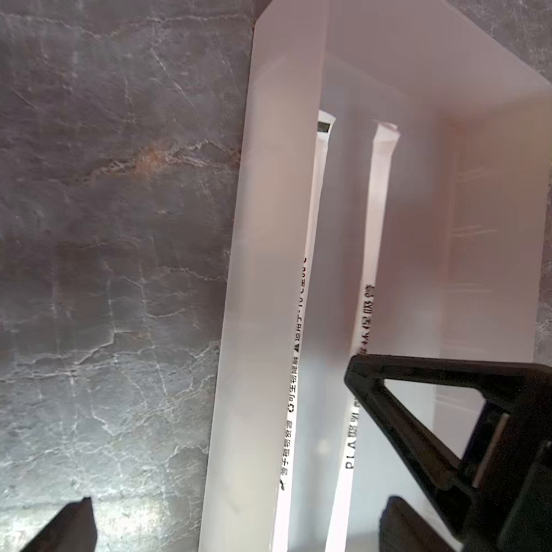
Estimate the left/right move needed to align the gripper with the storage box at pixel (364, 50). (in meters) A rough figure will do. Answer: right 0.07 meters
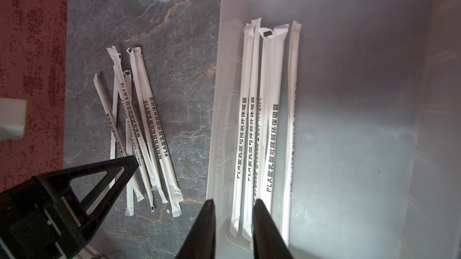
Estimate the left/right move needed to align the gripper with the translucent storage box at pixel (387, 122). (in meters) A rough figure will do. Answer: right 0.14 meters
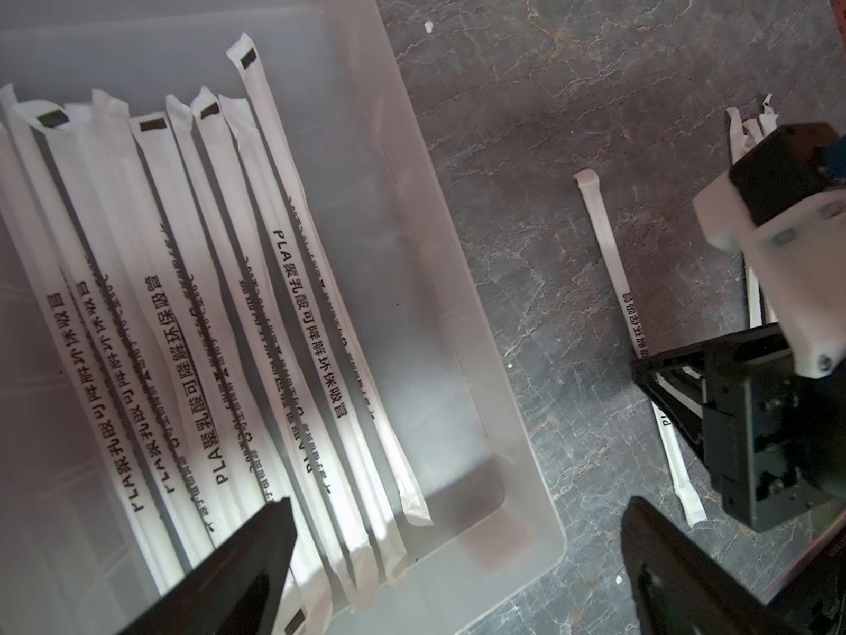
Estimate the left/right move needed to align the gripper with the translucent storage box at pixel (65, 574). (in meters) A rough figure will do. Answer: left 0.16 meters
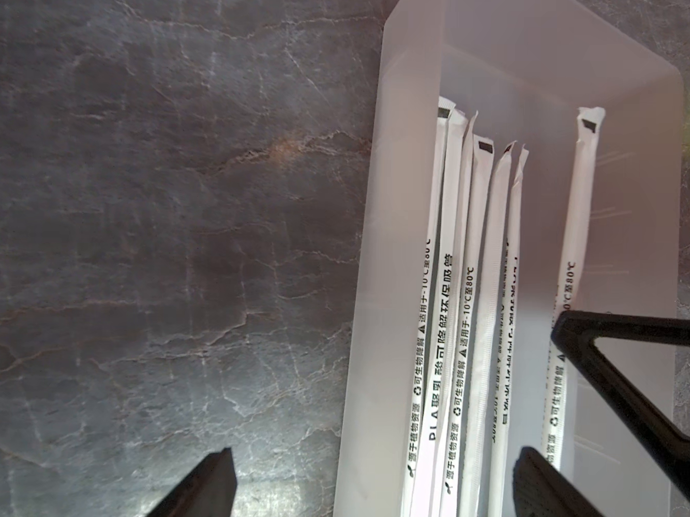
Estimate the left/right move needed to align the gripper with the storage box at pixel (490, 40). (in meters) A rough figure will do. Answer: right 0.07 meters
